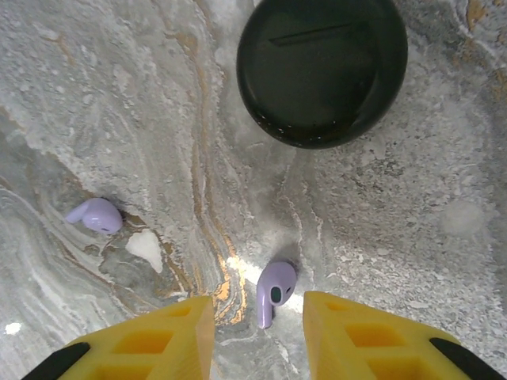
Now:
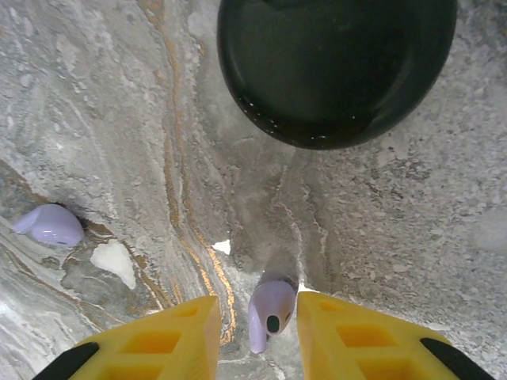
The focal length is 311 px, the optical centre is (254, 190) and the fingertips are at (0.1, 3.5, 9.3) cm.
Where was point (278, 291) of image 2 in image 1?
[281, 272]
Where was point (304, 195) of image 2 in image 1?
[303, 189]
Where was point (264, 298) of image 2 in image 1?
[270, 279]
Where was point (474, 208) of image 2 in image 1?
[441, 199]
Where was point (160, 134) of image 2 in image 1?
[189, 141]
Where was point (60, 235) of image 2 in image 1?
[104, 223]
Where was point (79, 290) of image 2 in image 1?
[114, 274]
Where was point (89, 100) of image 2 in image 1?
[135, 114]
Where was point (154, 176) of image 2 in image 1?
[183, 174]
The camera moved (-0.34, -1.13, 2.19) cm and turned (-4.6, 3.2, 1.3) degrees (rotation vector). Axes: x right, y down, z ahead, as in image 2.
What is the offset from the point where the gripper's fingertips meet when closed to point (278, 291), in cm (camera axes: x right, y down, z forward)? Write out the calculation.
Match in image 1: (281, 272)
Lens distortion: small
Corrected for the turn = (281, 272) rotated by (4.6, -3.2, -1.3) degrees = (265, 245)
Parallax in y = 245 - 291 = -46 px
Pixels from centre = 245 - 190 = 55 px
Depth = (focal length × move down - pixels from centre × move ahead) / parallax = (311 × (-1.13) - 55 × 2.19) / (-46) = (-351.43 - 120.45) / (-46) = -471.88 / (-46) = 10.3 cm
Right of the camera = (x - centre x) × depth / focal length = (278 - 254) × 10.3 / 311 = 0.8 cm
Down from the camera = (y - centre y) × depth / focal length = (291 - 190) × 10.3 / 311 = 3.3 cm
Offset = (right, down, depth) - fingertips = (0.8, 3.3, 10.3) - (0.1, 3.5, 9.3) = (0.7, -0.2, 1.0) cm
If I closed now, would that point be between the fingertips? maybe
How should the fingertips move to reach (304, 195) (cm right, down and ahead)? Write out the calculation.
Match in image 1: (303, 189)
Lens distortion: small
Corrected for the turn = (303, 189) rotated by (4.6, -3.2, -1.3) degrees = (285, 163)
Parallax in y = 163 - 195 = -32 px
Pixels from centre = 163 - 190 = -27 px
Depth = (focal length × move down - pixels from centre × move ahead) / parallax = (311 × (-1.13) - (-27) × 2.19) / (-32) = (-351.43 - (-59.13)) / (-32) = -292.3 / (-32) = 9.1 cm
Right of the camera = (x - centre x) × depth / focal length = (304 - 254) × 9.1 / 311 = 1.5 cm
Down from the camera = (y - centre y) × depth / focal length = (195 - 190) × 9.1 / 311 = 0.1 cm
Offset = (right, down, depth) - fingertips = (1.5, 0.1, 9.1) - (0.1, 3.5, 9.3) = (1.4, -3.4, -0.2) cm
If I closed now, would that point be between the fingertips? no
